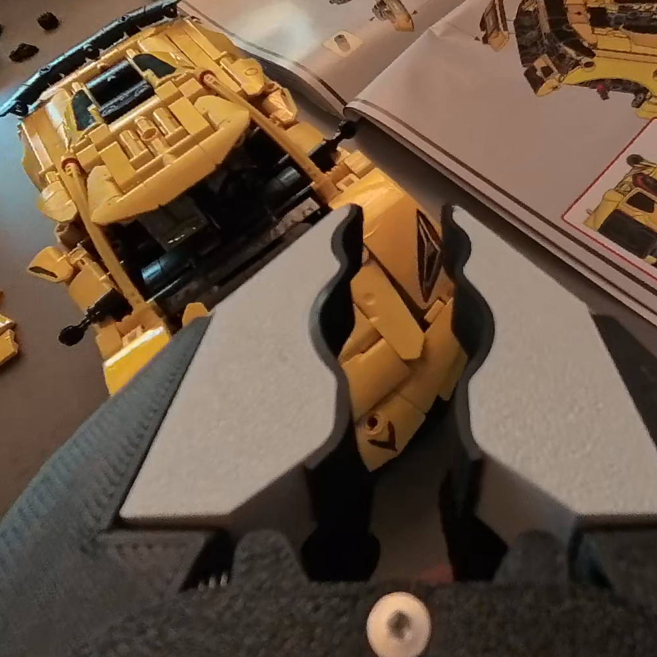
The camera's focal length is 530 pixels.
1. In terms of distance to the camera, which is greater: the glossy yellow car model @ <217, 194> or the point at <560, 473>?
The glossy yellow car model @ <217, 194>
2. In terms of distance to the camera, which is greater: the point at <79, 361> or the open instruction booklet @ <631, 113>?
The point at <79, 361>
3. In terms of distance to the camera, which is greater: the point at <579, 84> or the point at <415, 212>?
The point at <579, 84>
4. In terms of distance to the camera, which is greater: the point at <507, 174> or the point at <635, 382>?
The point at <507, 174>
5. What depth does the camera see the point at <169, 317> at? [mm] Roughly is fine.
Approximately 202 mm
6. How much is the distance from the glossy yellow car model @ <217, 194> to the point at <507, 174>? [mm] Roughly is fine.
Approximately 125 mm
7. I'd like to know the distance between the point at <560, 473> and the open instruction booklet @ <631, 113>. [mm] Roughly is fine.
Approximately 209 mm
